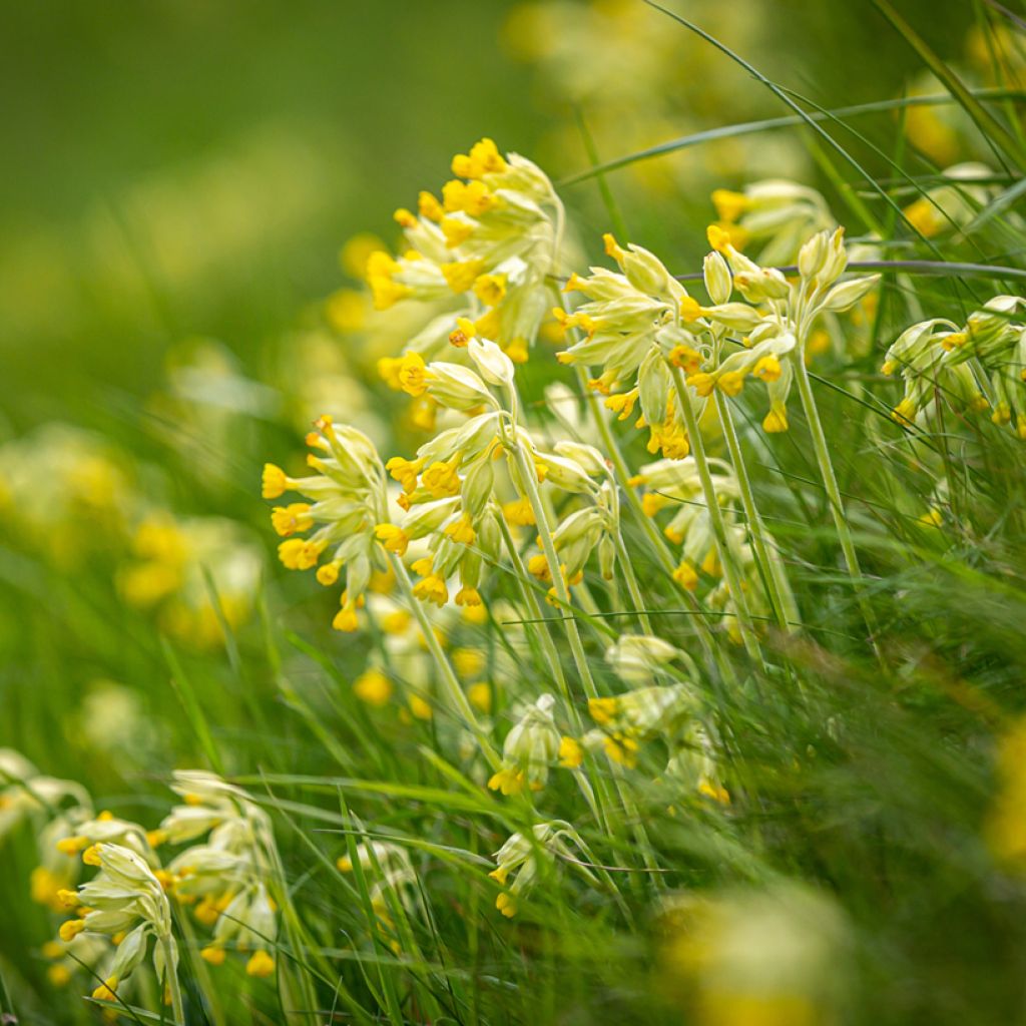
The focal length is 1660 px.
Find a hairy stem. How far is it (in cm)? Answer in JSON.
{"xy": [716, 519], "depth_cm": 34.6}
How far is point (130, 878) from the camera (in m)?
0.36
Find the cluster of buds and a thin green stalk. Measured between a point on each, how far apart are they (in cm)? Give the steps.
Cluster of buds: at (454, 474), depth: about 35.0 cm
Thin green stalk: at (831, 487), depth: about 34.0 cm
Difference in the image plane: about 7.8 cm
Depth difference = 35.0 - 34.0 = 1.0 cm
Straight-line distance = sqrt(difference in the image plane^2 + depth difference^2) = sqrt(7.8^2 + 1.0^2) = 7.9 cm
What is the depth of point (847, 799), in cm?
31.4
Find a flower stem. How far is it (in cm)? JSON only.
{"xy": [651, 527], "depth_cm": 38.1}
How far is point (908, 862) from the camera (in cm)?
30.4
